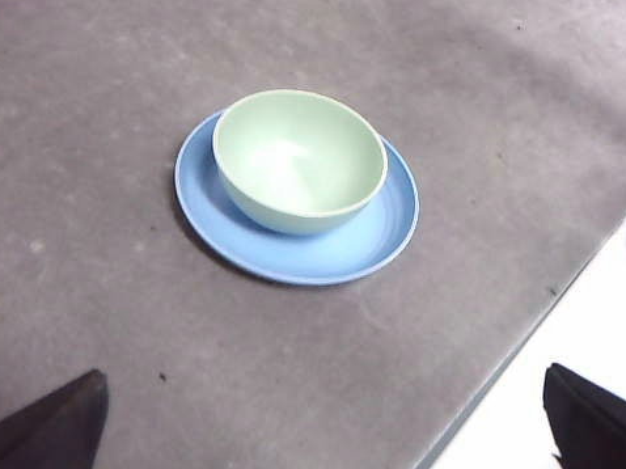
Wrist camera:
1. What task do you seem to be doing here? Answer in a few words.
Stacking or unstacking tableware
2. Which is further off, the green bowl at pixel 299,160 or the point at 512,59?
the point at 512,59
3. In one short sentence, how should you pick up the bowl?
Pinch its rim gently with one finger inside and one outside, then lift straight up.
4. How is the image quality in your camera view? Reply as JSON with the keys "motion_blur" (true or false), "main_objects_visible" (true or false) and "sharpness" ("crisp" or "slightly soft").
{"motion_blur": false, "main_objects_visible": true, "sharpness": "slightly soft"}
